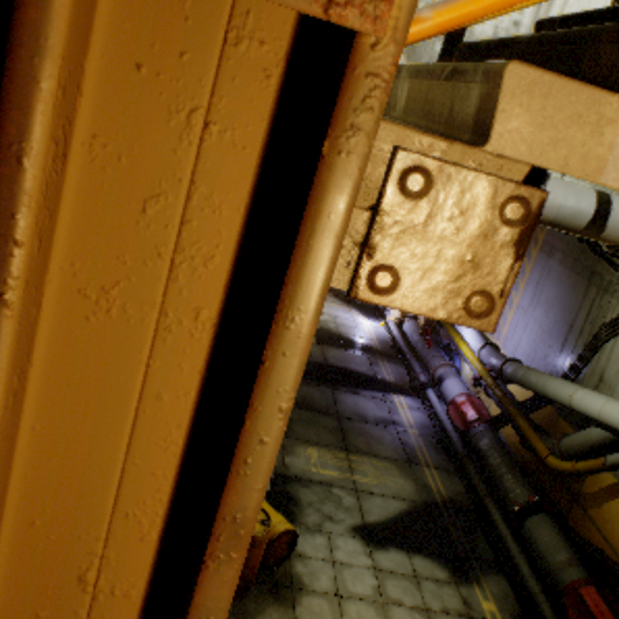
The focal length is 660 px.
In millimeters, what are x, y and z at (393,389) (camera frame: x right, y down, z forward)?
(2394, 2227, 18869)

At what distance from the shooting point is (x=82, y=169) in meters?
1.07

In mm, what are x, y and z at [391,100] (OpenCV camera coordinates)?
(386, -983, 3076)

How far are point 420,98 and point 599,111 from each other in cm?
90

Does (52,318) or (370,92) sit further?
(52,318)

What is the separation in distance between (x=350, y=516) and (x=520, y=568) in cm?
321

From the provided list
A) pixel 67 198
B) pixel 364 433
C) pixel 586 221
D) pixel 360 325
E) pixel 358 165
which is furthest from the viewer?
pixel 360 325

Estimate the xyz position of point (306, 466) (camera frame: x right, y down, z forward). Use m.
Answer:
(-0.05, 3.21, 13.83)

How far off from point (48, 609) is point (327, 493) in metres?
12.2

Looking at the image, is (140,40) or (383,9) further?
(140,40)

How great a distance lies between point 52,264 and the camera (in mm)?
1120

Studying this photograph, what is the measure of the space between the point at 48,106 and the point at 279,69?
14.1 inches

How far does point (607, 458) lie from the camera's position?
474 inches

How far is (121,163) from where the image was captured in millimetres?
1071

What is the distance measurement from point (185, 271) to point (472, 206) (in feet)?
3.13

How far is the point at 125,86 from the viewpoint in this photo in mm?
1032

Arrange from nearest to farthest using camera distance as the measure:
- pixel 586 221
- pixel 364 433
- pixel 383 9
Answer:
pixel 383 9 < pixel 586 221 < pixel 364 433

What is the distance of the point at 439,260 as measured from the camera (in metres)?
1.84

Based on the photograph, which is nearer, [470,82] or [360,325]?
[470,82]

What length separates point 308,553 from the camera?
446 inches

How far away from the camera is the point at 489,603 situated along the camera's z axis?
11.4m

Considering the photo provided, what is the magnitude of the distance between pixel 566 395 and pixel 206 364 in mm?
12820

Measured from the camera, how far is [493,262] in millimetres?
1858
